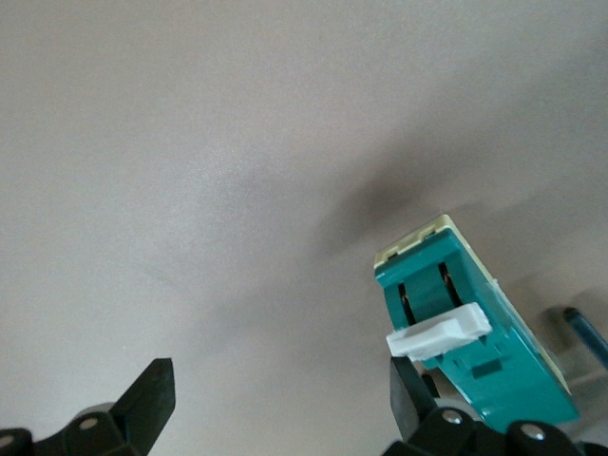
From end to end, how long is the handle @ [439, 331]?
Estimated 43 millimeters.
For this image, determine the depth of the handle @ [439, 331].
It's 152 millimeters away.
